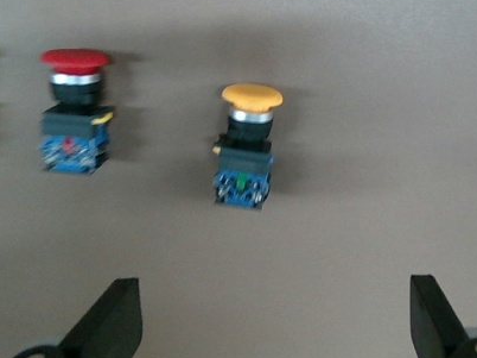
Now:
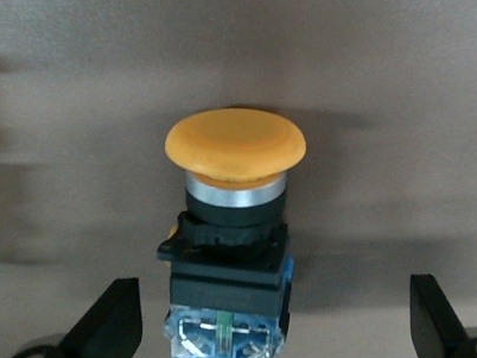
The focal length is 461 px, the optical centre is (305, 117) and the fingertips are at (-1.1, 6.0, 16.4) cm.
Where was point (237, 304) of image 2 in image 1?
[248, 169]
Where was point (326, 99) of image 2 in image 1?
[293, 82]
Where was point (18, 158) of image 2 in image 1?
[139, 104]
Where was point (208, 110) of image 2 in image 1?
[237, 83]
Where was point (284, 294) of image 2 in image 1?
[269, 168]
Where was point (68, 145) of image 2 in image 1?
[165, 98]
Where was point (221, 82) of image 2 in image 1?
[244, 71]
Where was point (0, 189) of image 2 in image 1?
[127, 120]
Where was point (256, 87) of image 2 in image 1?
[261, 75]
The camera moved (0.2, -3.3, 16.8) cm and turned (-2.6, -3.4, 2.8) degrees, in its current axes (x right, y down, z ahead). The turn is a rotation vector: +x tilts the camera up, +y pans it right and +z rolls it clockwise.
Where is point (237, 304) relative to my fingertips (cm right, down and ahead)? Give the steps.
Match in image 1: (248, 169)
Lens distortion: small
Without the rotation = (248, 169) rotated by (2.6, 3.4, -2.8) degrees = (278, 150)
Disparity in y = 150 - 304 = -154 px
Pixels from centre = 150 - 117 = 33 px
Depth = (focal length * move down - pixels from centre * move ahead) / disparity = (461 * (-3.3) - 33 * 16.8) / (-154) = (-1521.3 - 554.4) / (-154) = -2075.7 / (-154) = 13.5 cm
Right of the camera = (x - centre x) * depth / focal length = (237 - 305) * 13.5 / 461 = -2.0 cm
Down from the camera = (y - centre y) * depth / focal length = (304 - 117) * 13.5 / 461 = 5.5 cm
Offset = (right, down, depth) - fingertips = (-2.0, 5.5, 13.5) - (-1.1, 6.0, 16.4) = (-0.9, -0.5, -2.9) cm
Is that point where the fingertips would close? maybe
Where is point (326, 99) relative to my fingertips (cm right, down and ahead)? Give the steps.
Match in image 1: (293, 82)
Lens distortion: small
Without the rotation = (293, 82) rotated by (2.6, 3.4, -2.8) degrees = (318, 61)
Disparity in y = 61 - 99 = -38 px
Pixels from centre = 61 - 117 = -56 px
Depth = (focal length * move down - pixels from centre * move ahead) / disparity = (461 * (-3.3) - (-56) * 16.8) / (-38) = (-1521.3 - (-940.8)) / (-38) = -580.5 / (-38) = 15.3 cm
Right of the camera = (x - centre x) * depth / focal length = (326 - 305) * 15.3 / 461 = 0.7 cm
Down from the camera = (y - centre y) * depth / focal length = (99 - 117) * 15.3 / 461 = -0.6 cm
Offset = (right, down, depth) - fingertips = (0.7, -0.6, 15.3) - (-1.1, 6.0, 16.4) = (1.8, -6.6, -1.1) cm
Is that point where the fingertips would close? no
